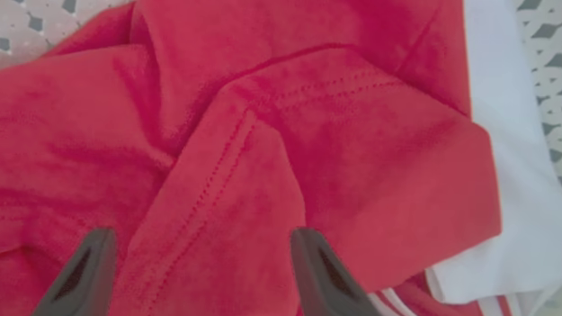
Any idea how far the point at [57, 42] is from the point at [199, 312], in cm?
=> approx 9.8 cm
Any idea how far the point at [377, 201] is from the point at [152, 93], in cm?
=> approx 7.3 cm
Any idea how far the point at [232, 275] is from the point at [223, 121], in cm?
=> approx 4.4 cm
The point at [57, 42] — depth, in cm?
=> 13.8 cm, roughly.
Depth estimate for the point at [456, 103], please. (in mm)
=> It's 142 mm away.
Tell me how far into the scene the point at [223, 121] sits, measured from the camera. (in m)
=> I'd say 0.130 m.
